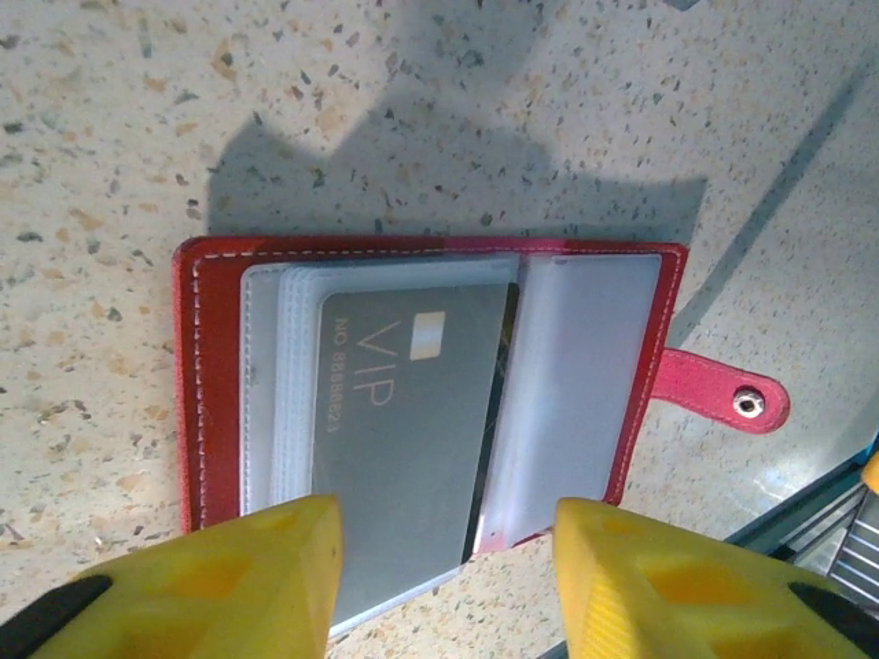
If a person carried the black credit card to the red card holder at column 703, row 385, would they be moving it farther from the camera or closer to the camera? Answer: Farther.
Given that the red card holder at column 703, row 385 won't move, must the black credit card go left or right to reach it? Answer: Right.
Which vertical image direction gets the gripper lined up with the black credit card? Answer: Up.
